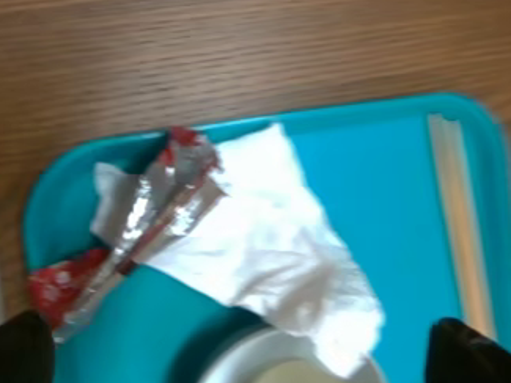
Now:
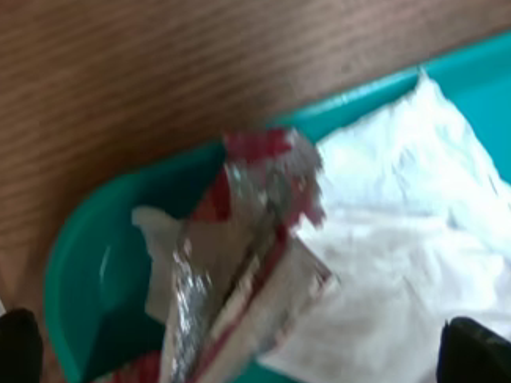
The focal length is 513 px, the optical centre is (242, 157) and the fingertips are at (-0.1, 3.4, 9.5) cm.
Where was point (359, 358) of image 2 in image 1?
[214, 269]
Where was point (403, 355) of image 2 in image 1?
[240, 269]
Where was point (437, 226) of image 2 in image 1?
[269, 205]
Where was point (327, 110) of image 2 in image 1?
[222, 128]
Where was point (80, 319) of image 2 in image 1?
[45, 229]
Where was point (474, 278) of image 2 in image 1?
[282, 235]
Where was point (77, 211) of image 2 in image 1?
[63, 157]
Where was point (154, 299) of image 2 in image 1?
[98, 220]
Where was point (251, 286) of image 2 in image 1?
[182, 199]
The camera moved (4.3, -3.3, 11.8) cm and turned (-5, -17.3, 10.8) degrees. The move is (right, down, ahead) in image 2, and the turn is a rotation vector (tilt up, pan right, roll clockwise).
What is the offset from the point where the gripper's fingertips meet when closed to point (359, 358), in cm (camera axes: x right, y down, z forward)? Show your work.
Same point in image 1: (214, 269)
Lens distortion: small
Corrected for the turn = (214, 269) rotated by (5, 17.3, -10.8) degrees = (388, 214)
Parallax in y = 214 - 358 = -144 px
Pixels from centre = 214 - 157 = 57 px
Depth = (focal length * move down - pixels from centre * move ahead) / parallax = (513 * (-3.3) - 57 * 11.8) / (-144) = (-1692.9 - 672.6) / (-144) = -2365.5 / (-144) = 16.4 cm
Right of the camera = (x - centre x) * depth / focal length = (359 - 242) * 16.4 / 513 = 3.7 cm
Down from the camera = (y - centre y) * depth / focal length = (358 - 157) * 16.4 / 513 = 6.4 cm
From the fingertips = (right, down, depth) - fingertips = (3.7, 6.4, 16.4) - (-0.1, 3.4, 9.5) = (3.8, 3.0, 6.9) cm
Between the fingers? no
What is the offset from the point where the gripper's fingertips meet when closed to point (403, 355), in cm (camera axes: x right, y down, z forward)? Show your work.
Same point in image 1: (240, 269)
Lens distortion: small
Corrected for the turn = (240, 269) rotated by (5, 17.3, -10.8) degrees = (416, 211)
Parallax in y = 211 - 355 = -144 px
Pixels from centre = 211 - 157 = 54 px
Depth = (focal length * move down - pixels from centre * move ahead) / parallax = (513 * (-3.3) - 54 * 11.8) / (-144) = (-1692.9 - 637.2) / (-144) = -2330.1 / (-144) = 16.2 cm
Right of the camera = (x - centre x) * depth / focal length = (403 - 242) * 16.2 / 513 = 5.1 cm
Down from the camera = (y - centre y) * depth / focal length = (355 - 157) * 16.2 / 513 = 6.3 cm
From the fingertips = (right, down, depth) - fingertips = (5.1, 6.3, 16.2) - (-0.1, 3.4, 9.5) = (5.2, 2.9, 6.7) cm
Between the fingers? no
